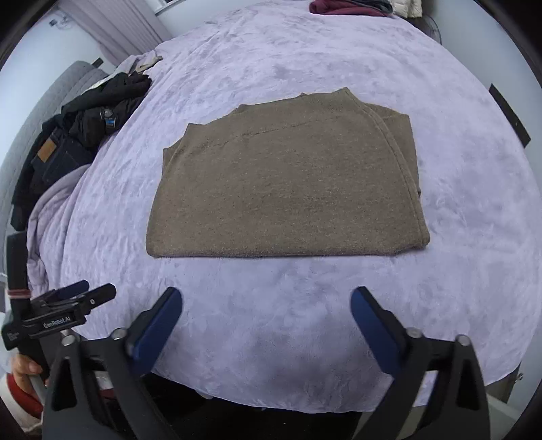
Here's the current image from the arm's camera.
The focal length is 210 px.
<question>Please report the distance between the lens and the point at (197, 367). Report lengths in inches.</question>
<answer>Maybe 9.7 inches.</answer>
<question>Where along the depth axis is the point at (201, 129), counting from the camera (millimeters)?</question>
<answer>That's 384 millimeters.</answer>
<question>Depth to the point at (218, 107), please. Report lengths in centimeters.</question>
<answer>40.1 centimeters, roughly.</answer>
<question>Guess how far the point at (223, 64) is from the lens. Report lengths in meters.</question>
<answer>0.471 meters from the camera.</answer>
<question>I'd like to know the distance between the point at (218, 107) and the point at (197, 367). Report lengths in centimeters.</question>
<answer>About 50.2 centimeters apart.</answer>
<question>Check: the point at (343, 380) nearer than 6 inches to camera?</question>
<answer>no</answer>
